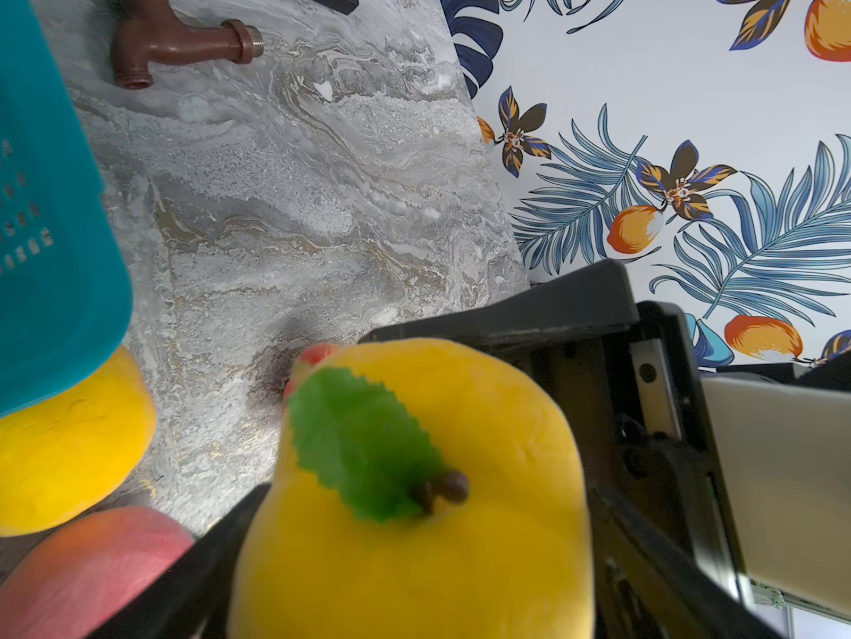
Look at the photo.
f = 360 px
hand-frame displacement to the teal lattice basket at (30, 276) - left by 168 millimeters, up by 30 millimeters and forward by 74 millimeters
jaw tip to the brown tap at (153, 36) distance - 301 millimeters
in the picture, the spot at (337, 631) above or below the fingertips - below
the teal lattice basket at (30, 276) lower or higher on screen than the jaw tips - higher
